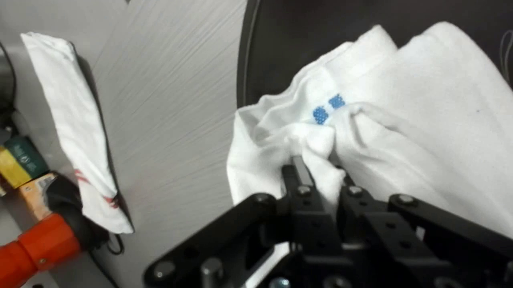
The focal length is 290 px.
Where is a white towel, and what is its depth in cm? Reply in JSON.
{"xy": [66, 90], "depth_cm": 42.9}
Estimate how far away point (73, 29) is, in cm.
36.4
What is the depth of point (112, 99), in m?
0.381
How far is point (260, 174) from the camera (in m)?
0.169
